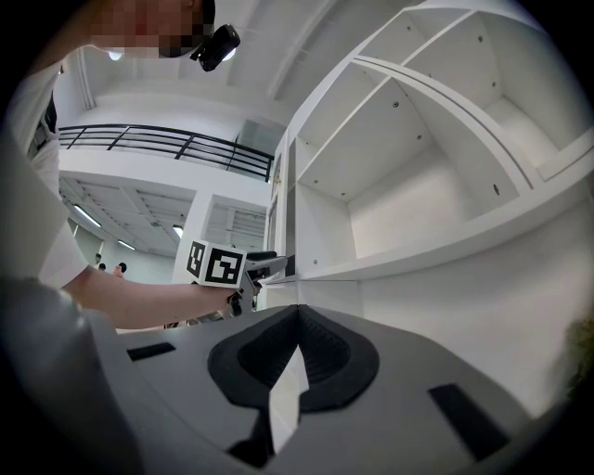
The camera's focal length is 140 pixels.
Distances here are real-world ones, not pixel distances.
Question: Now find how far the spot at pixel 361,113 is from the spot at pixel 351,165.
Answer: 16.1 cm

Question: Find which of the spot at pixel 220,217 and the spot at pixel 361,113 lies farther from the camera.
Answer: the spot at pixel 220,217

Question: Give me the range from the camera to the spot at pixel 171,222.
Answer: 247.9 cm

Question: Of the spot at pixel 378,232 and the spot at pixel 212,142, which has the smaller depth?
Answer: the spot at pixel 378,232

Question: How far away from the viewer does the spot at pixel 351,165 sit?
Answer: 38.9 cm

